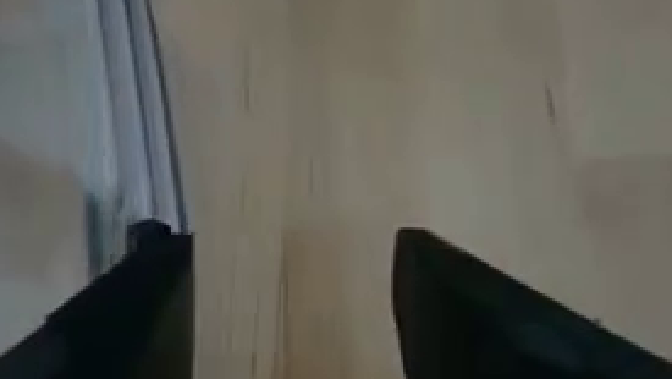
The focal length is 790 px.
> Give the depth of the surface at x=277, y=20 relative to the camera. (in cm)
The camera is 28.2cm from the surface at x=277, y=20.
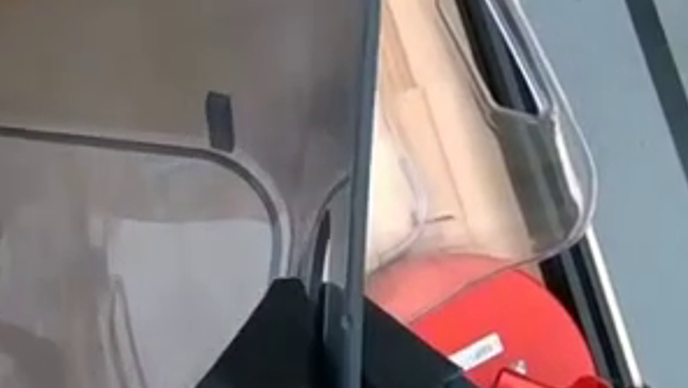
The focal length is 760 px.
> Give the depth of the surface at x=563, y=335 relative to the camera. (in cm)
The camera is 39.4cm from the surface at x=563, y=335.
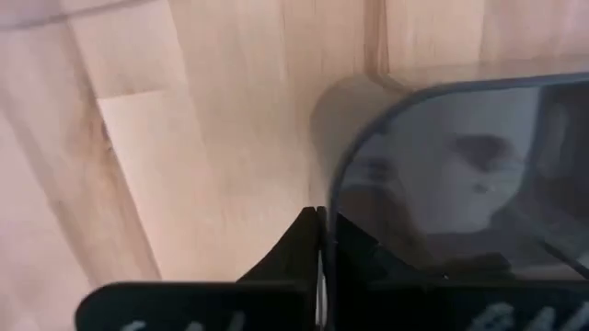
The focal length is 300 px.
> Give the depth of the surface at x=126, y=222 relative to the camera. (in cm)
The camera is 16.2cm from the surface at x=126, y=222.
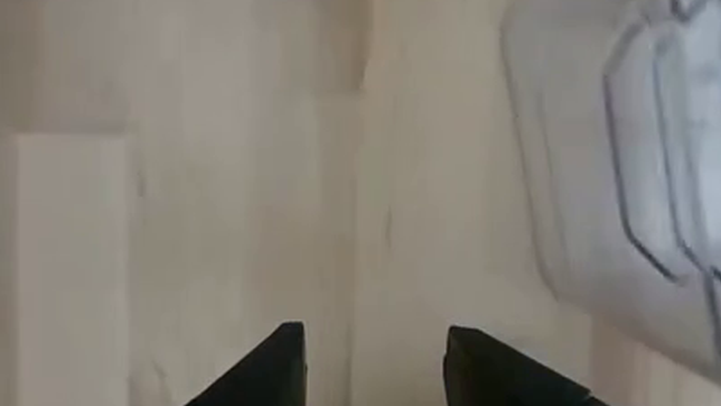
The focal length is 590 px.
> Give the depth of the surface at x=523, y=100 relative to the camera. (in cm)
The camera is 26.5cm from the surface at x=523, y=100.
